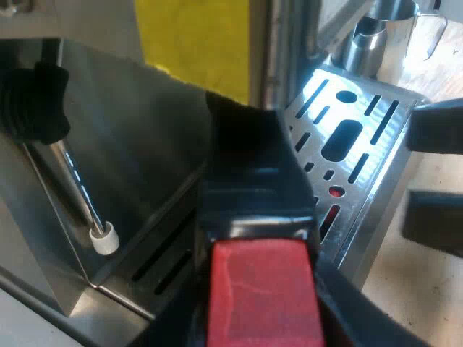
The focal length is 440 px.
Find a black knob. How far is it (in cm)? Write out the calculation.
Position in the image: (36, 101)
Edge pixels: (33, 68), (35, 141)
Span in the image = sqrt((35 - 33)**2 + (141 - 68)**2) = 73 px
Actual span ~ 2.7 cm
Distance from the camera = focal length * actual span / span in the image = 440 * 2.7 / 73 = 16.3 cm
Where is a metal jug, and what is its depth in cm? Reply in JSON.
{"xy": [371, 41], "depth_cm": 44.1}
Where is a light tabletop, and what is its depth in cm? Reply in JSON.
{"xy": [427, 288], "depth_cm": 31.8}
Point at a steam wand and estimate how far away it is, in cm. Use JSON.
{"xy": [76, 188], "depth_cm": 20.6}
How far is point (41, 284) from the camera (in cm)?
23.3
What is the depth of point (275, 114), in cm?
11.2
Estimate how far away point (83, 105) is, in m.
0.197
